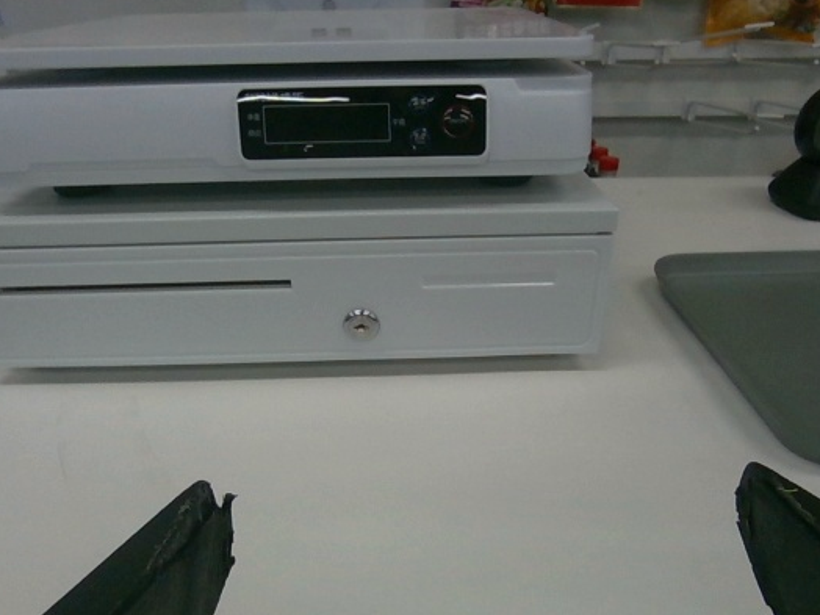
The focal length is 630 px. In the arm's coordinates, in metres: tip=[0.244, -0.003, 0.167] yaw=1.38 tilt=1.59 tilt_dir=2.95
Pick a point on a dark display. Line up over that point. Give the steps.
Dark display: pixel (360, 119)
Where the gripper would land: below the picture
Gap right in the picture ≈ -0.034 m
Gap up in the picture ≈ 0.280 m
Picture right, in the arm's axes = (cos(yaw), sin(yaw)) = (cos(1.38), sin(1.38)) = (0.190, 0.982)
Picture up, in the arm's axes = (-sin(yaw), cos(yaw)) = (-0.982, 0.190)
Move = gap right × picture right + gap up × picture up = -0.034 × (0.190, 0.982) + 0.280 × (-0.982, 0.190) = (-0.281, 0.020) m
Goal = tip + move = (0.244, -0.003) + (-0.281, 0.020) = (-0.037, 0.017) m
Length of the move = √((-0.281)² + 0.020²) = 0.282 m
Lined up to begin with (within 0.02 m)? 0.282 ≥ 0.02, so no
